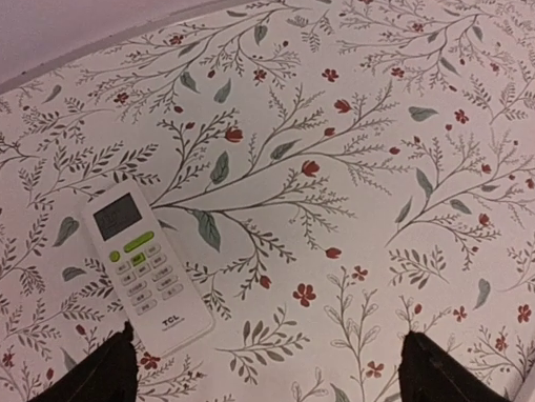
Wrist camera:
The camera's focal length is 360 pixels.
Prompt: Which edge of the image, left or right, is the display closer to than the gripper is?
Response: left

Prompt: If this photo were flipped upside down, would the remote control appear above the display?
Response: yes

